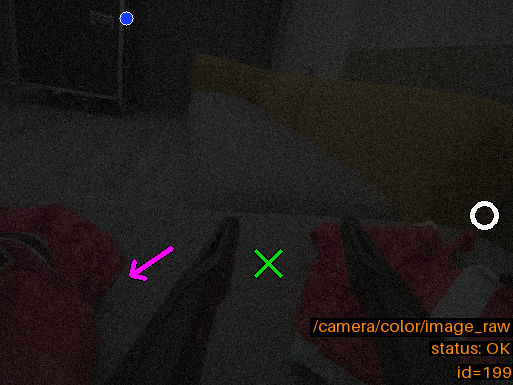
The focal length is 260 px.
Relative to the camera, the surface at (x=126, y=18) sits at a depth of seven feet.
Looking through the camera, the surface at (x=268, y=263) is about one foot away.
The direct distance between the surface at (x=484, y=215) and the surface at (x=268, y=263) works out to three feet.
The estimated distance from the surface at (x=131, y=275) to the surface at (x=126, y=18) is eight feet.
